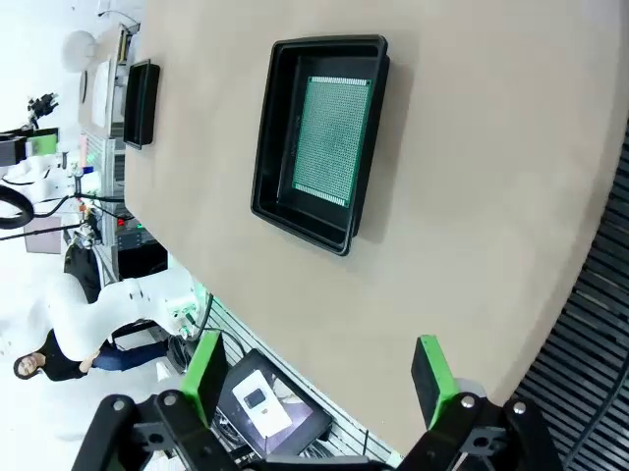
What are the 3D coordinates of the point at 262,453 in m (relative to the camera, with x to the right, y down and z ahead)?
(-0.094, 0.388, 0.564)

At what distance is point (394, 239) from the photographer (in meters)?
0.300

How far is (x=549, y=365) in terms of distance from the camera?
0.194 meters

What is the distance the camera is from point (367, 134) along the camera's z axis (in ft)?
0.899

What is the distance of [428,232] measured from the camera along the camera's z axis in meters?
0.275

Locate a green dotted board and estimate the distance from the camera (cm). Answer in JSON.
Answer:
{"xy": [330, 139], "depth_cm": 33.0}

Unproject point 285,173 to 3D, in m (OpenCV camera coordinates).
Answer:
(-0.031, -0.078, 0.380)

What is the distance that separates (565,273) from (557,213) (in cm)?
4.2

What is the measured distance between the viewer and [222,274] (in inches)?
20.25

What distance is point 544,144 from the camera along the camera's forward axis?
0.651 feet

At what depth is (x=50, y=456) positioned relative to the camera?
1.491 meters

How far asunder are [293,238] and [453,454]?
33.1 cm

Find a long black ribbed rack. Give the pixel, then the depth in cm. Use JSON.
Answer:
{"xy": [590, 335], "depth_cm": 17.3}

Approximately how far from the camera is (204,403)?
102 mm

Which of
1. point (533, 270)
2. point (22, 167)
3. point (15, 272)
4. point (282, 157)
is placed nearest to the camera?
point (533, 270)

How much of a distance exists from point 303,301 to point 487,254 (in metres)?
0.218

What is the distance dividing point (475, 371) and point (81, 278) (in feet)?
6.519

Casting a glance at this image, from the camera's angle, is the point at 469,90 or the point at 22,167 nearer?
the point at 469,90

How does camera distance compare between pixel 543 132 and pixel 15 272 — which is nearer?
pixel 543 132
